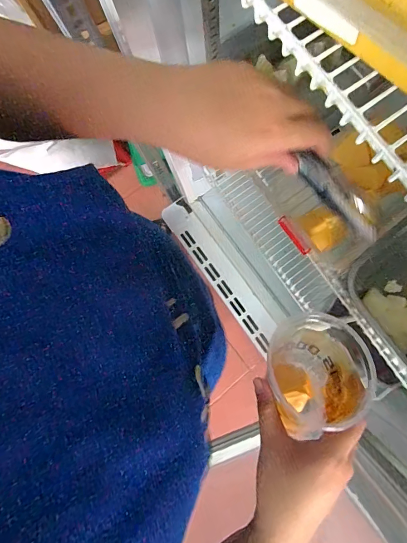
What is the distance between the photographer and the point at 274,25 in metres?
0.199

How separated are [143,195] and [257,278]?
54.9 centimetres

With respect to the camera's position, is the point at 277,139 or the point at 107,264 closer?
the point at 277,139

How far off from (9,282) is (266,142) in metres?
0.221

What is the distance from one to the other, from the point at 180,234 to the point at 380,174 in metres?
0.691

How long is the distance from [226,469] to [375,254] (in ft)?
2.288

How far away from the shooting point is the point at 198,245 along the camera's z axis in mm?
1033

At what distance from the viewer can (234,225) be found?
1.000 metres

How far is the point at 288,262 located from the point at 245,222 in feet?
0.413

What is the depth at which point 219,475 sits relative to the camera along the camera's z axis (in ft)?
3.042

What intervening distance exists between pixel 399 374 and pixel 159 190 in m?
1.017

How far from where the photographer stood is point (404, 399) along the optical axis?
674 mm

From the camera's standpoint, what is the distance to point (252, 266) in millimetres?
1003

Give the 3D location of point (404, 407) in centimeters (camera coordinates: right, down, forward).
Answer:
(37.2, 24.1, 66.2)

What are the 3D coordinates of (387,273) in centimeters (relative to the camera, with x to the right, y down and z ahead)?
(24.1, -0.1, 44.0)

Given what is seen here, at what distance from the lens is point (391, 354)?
440 millimetres

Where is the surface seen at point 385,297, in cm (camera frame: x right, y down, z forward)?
(23.2, 2.9, 43.4)

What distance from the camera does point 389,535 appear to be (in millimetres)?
763

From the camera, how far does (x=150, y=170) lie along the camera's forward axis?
47.79 inches
